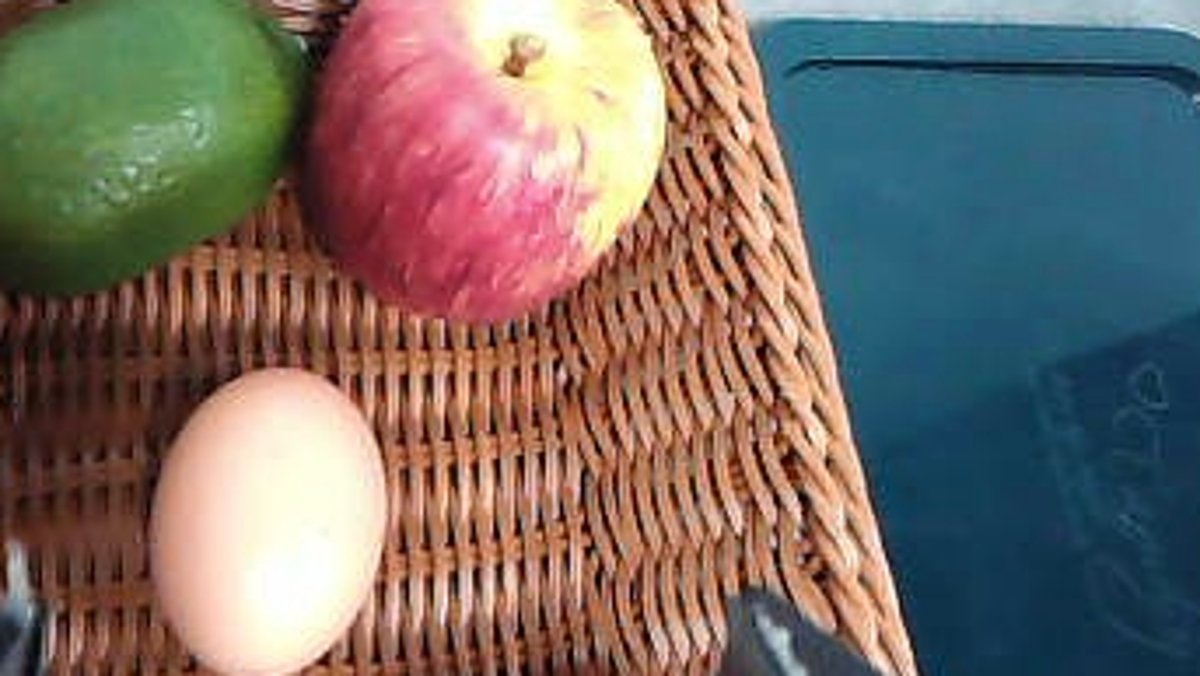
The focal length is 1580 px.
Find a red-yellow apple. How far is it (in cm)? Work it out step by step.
Pixel: (491, 103)
Edges: (331, 60), (634, 212)
Size in pixels = √((634 − 331)² + (212 − 60)²) = 339 px
Actual size ≈ 6.6 cm
Depth = focal length × actual size / size in pixels = 1580 × 6.6 / 339 = 30.8 cm
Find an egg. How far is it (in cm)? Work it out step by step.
Pixel: (267, 523)
Edges: (152, 525), (383, 525)
Size in pixels = 383 − 152 = 231 px
Actual size ≈ 4.2 cm
Depth = focal length × actual size / size in pixels = 1580 × 4.2 / 231 = 28.7 cm
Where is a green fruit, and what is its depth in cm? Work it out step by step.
Pixel: (120, 124)
Edges: (49, 11), (171, 255)
Size in pixels = √((171 − 49)² + (255 − 11)²) = 273 px
Actual size ≈ 5.1 cm
Depth = focal length × actual size / size in pixels = 1580 × 5.1 / 273 = 29.5 cm
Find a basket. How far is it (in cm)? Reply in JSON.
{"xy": [631, 453], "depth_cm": 33.7}
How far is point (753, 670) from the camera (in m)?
0.12
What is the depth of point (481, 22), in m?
0.31
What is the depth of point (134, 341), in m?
0.33
